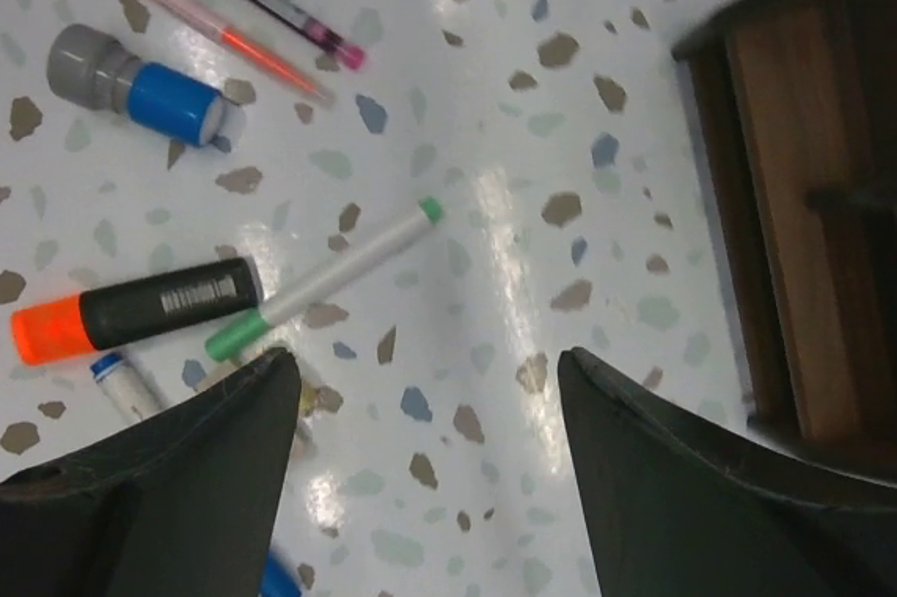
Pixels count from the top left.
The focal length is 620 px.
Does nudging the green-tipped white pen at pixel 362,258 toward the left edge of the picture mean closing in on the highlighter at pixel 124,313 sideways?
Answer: yes
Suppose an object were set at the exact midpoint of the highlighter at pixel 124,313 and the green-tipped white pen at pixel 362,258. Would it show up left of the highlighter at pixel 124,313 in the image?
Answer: no
